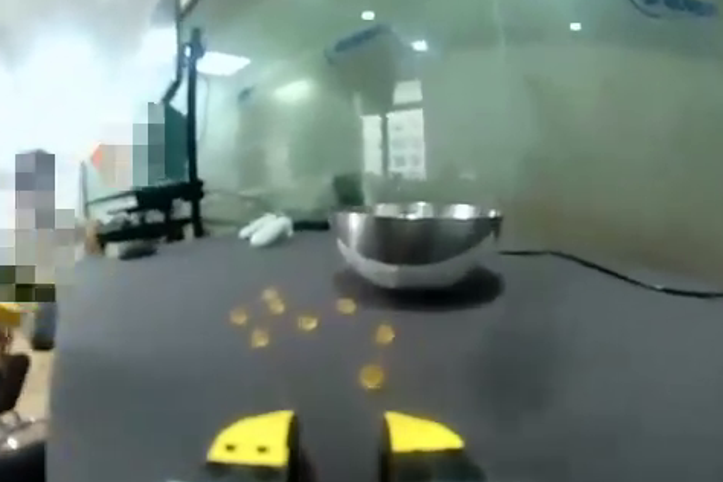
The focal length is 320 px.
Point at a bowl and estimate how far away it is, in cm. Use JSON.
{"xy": [401, 244], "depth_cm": 27.8}
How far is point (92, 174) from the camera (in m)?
2.38
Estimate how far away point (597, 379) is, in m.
0.15
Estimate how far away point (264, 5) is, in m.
0.96
